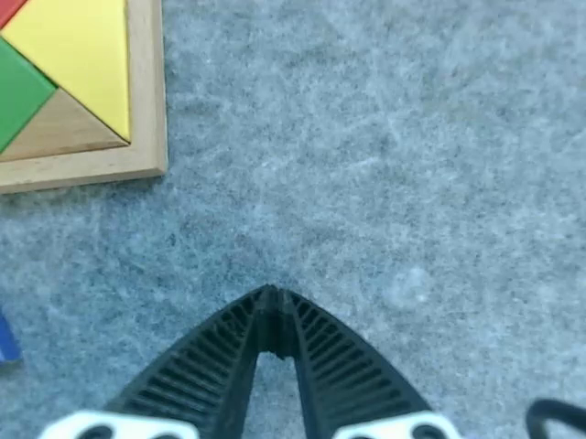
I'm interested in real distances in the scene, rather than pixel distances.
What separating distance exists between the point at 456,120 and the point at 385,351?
8.1 cm

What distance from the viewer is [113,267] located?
0.474 feet

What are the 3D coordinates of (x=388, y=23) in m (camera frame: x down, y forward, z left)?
(-0.070, 0.148, -0.030)

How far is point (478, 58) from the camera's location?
0.468 ft

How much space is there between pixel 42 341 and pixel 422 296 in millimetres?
130

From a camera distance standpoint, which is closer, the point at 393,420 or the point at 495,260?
the point at 393,420

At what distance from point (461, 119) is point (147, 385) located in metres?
0.122

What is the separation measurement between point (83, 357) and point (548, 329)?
151 millimetres

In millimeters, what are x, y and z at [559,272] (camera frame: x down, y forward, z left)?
(16, 130, -80)

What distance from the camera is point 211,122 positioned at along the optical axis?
0.149 m

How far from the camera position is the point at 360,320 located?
134mm

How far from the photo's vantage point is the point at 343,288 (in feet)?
0.445

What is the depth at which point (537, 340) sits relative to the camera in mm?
128

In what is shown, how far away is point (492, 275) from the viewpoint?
13.2cm

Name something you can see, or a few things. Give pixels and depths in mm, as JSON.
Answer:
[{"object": "yellow triangle", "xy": [82, 41], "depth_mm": 149}]

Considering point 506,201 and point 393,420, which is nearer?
point 393,420

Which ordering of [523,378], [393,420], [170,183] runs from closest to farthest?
[393,420] < [523,378] < [170,183]

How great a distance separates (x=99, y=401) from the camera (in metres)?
0.138
